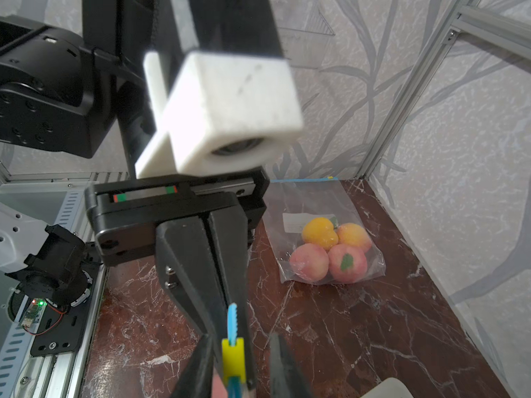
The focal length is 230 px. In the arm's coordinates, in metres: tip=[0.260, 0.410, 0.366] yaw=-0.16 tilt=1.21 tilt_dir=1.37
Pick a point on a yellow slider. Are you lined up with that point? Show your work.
Yellow slider: at (234, 357)
Where the gripper would land if it went straight down: (241, 344)
Offset right in the picture ≈ -0.003 m
Offset up in the picture ≈ -0.007 m
Picture right, in the arm's axes = (cos(yaw), sin(yaw)) = (cos(-0.16), sin(-0.16)) = (0.987, -0.159)
Picture up, in the arm's axes = (-sin(yaw), cos(yaw)) = (0.159, 0.987)
Move = offset right × picture right + offset up × picture up = -0.003 × (0.987, -0.159) + (-0.007) × (0.159, 0.987) = (-0.004, -0.006) m
Goal = tip + move = (0.260, 0.410) + (-0.004, -0.006) = (0.256, 0.404) m
Length of the move = √((-0.004)² + (-0.006)²) = 0.007 m
Lined up (within 0.02 m)? 0.007 < 0.02, so yes
